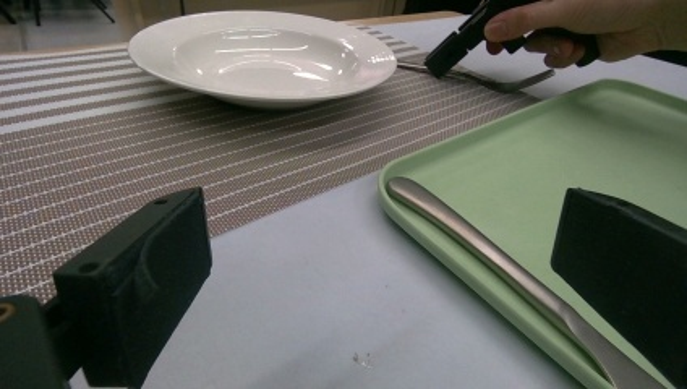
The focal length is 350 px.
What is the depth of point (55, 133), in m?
0.225
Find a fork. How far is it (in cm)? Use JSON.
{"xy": [506, 86], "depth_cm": 37.0}
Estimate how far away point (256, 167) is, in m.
0.219
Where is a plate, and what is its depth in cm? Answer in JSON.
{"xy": [261, 54], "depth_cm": 34.3}
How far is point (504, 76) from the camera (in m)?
0.401
